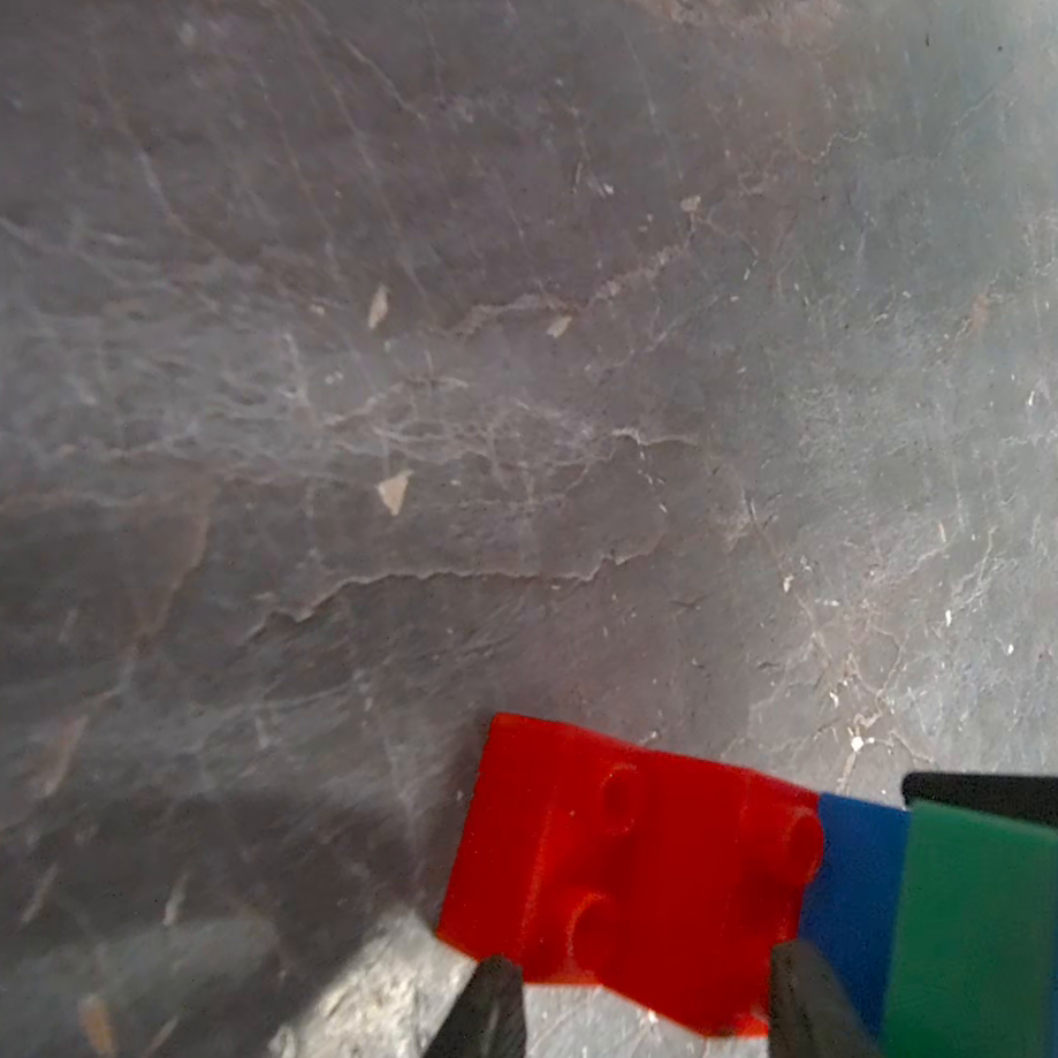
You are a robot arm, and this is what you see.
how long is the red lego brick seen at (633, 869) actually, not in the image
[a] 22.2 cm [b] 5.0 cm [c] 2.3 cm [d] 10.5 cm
b
